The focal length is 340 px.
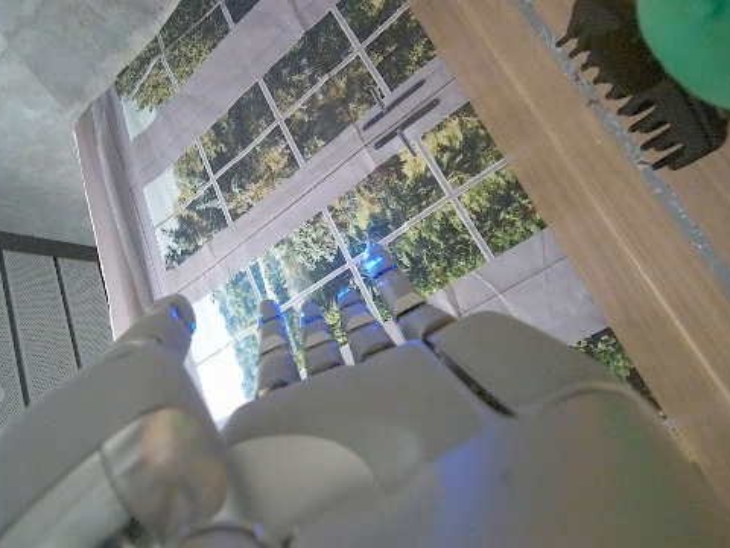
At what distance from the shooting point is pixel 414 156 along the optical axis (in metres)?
0.602

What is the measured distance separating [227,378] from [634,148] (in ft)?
2.129

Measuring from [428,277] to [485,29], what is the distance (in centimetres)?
30.5

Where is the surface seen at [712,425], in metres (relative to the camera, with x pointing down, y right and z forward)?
(0.139, 0.339, 0.391)

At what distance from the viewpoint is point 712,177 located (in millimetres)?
238

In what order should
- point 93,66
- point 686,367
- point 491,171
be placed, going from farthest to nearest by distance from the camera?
1. point 93,66
2. point 491,171
3. point 686,367

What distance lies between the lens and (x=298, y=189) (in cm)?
65.6

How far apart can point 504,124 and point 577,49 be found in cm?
27.0

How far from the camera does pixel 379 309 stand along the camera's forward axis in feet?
1.910

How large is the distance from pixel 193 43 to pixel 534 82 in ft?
2.602

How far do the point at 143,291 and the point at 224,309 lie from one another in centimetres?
23.1

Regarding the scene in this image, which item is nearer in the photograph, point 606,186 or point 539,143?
point 606,186

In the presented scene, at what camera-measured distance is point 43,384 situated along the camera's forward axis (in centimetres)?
102.3

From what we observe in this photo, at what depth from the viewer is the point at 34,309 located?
3.636ft

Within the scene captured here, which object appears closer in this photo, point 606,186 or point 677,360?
point 606,186

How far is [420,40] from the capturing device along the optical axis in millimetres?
624

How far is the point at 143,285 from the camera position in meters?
0.724

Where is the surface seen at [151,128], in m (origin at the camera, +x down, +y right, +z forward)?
(-0.338, -0.543, 0.798)

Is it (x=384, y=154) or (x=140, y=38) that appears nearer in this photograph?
(x=384, y=154)

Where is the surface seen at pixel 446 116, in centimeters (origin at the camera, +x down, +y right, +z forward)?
(-23.9, 12.8, 59.5)

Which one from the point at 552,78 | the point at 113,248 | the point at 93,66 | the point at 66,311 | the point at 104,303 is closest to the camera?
the point at 552,78

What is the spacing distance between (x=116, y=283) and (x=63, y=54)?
596mm

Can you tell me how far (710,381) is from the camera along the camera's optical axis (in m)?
0.352
